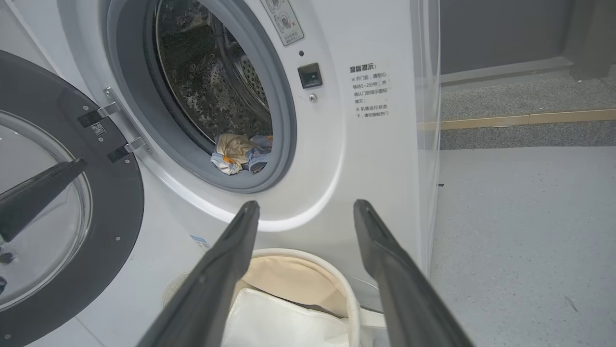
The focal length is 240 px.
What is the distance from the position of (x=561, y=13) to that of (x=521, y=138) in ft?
1.496

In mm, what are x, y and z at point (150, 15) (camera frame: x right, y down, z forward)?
(-247, -249, 365)

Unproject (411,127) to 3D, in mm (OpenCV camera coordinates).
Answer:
(95, -41, 215)

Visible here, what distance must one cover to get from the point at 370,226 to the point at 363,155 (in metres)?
0.175

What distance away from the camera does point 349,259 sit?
0.391 meters

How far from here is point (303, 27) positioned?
21.7cm

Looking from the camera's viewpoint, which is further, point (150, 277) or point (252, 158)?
point (150, 277)

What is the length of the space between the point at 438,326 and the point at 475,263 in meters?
0.605

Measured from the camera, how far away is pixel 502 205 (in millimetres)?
622

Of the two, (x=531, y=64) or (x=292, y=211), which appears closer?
(x=292, y=211)

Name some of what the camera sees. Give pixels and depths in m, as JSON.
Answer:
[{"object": "tan strip", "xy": [529, 118], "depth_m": 0.719}, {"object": "dark wall", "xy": [500, 29], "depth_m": 0.831}]

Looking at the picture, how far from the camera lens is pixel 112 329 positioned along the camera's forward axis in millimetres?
660

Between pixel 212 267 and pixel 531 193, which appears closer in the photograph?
pixel 212 267

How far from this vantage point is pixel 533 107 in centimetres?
73.4

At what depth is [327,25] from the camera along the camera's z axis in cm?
19.2

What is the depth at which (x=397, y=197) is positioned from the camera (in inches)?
10.61

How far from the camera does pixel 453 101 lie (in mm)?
883

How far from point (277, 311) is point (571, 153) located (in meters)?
0.957
